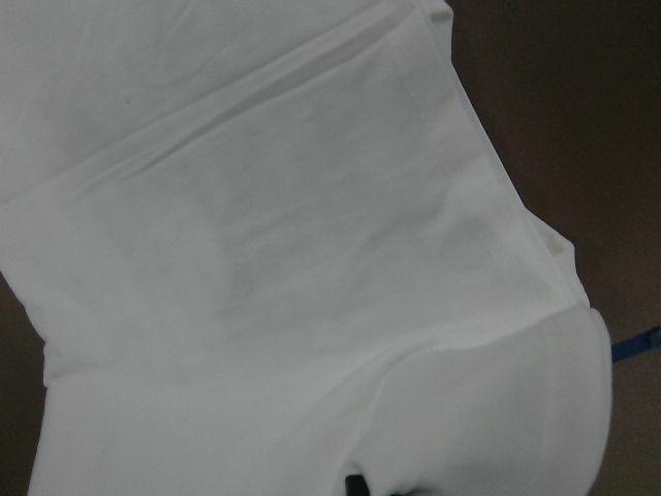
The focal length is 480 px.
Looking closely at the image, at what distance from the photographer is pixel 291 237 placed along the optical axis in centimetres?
29.6

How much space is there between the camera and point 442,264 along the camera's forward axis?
272 mm

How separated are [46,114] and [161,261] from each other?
0.13m

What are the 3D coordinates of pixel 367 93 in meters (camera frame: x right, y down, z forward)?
(0.021, -0.089, 0.279)

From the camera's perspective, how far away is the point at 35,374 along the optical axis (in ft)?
1.14

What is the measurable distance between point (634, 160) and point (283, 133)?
197 millimetres

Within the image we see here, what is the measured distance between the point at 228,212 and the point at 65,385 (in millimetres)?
179

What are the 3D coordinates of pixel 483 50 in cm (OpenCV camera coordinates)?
(8.4, -10.9, 26.5)

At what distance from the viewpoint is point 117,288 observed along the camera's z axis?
329mm

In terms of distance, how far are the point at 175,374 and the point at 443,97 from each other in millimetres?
243

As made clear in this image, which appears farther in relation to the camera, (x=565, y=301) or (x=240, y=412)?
(x=240, y=412)

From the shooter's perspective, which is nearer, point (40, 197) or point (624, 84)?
point (624, 84)

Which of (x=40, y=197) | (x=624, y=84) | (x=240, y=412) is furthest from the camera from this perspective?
(x=40, y=197)

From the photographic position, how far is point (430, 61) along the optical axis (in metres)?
0.27

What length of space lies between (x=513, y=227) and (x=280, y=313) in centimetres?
14.7

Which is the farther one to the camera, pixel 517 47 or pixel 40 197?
pixel 40 197

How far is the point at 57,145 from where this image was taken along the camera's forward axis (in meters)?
0.32

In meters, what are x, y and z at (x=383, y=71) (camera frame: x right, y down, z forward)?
(0.030, -0.101, 0.276)

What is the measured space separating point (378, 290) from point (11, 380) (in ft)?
0.93

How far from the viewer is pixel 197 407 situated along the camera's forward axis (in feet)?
1.02

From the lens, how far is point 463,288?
0.27 m

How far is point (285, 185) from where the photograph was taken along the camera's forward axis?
29.3 cm

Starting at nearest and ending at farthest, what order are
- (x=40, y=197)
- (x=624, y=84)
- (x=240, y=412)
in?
(x=624, y=84) < (x=240, y=412) < (x=40, y=197)
